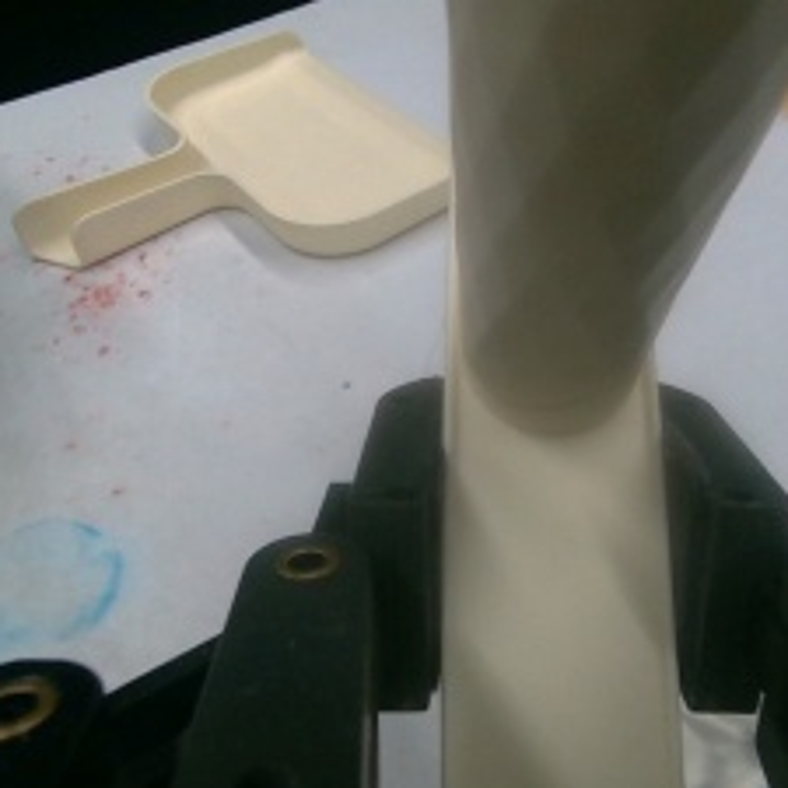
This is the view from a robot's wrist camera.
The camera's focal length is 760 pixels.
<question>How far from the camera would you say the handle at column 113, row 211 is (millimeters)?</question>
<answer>313 mm.</answer>
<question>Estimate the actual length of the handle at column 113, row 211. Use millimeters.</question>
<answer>Around 83 mm long.</answer>
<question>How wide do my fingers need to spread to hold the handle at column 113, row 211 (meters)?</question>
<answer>Something like 0.031 m.</answer>
